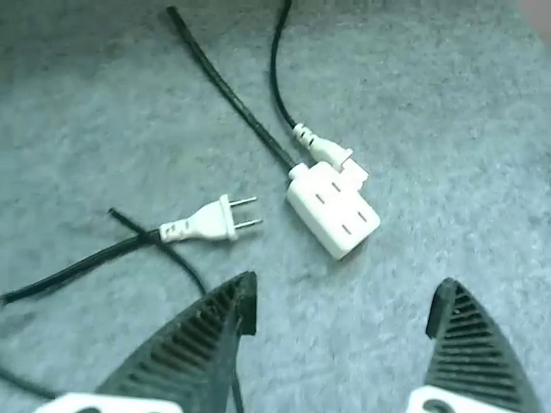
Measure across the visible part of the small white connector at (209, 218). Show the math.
Physical size ≈ 2.0 cm
Opposite edges: (209, 203), (210, 239)
Apparent size = √((210 − 209)² + (239 − 203)²) = 36 px
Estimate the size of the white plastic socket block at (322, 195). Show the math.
Physical size ≈ 5.7 cm
Opposite edges: (298, 165), (360, 242)
Apparent size = √((360 − 298)² + (242 − 165)²) = 99 px
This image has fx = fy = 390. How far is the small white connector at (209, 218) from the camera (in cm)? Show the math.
Distance from the camera = focal length × physical size / apparent size = 390 × 2.0 / 36 = 21.7 cm
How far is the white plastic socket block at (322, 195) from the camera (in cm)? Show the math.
Distance from the camera = focal length × physical size / apparent size = 390 × 5.7 / 99 = 22.5 cm
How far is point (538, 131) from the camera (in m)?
0.292
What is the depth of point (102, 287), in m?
0.197
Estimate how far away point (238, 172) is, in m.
0.233
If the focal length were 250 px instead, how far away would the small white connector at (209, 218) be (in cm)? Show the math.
Distance from the camera = focal length × physical size / apparent size = 250 × 2.0 / 36 = 13.9 cm
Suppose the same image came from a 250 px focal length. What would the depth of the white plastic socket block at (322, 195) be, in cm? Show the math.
Distance from the camera = focal length × physical size / apparent size = 250 × 5.7 / 99 = 14.4 cm
